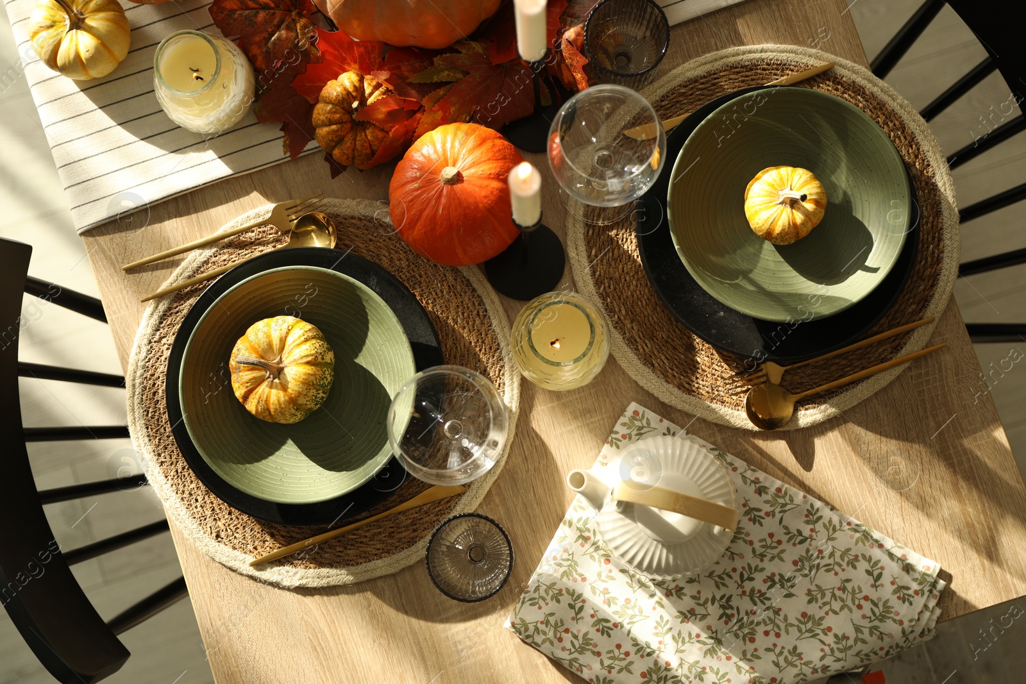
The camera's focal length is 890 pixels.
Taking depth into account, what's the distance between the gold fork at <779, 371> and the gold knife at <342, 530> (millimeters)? Approx. 437 millimeters
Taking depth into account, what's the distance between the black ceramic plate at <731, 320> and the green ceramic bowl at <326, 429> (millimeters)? Approx. 391 millimeters
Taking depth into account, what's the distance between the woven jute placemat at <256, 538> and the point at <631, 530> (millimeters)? Approx. 358 millimeters
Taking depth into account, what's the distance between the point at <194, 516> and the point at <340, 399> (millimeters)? Approx. 189 millimeters
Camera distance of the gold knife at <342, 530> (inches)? Approx. 33 inches
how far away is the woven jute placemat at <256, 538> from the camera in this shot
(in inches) Approx. 34 inches
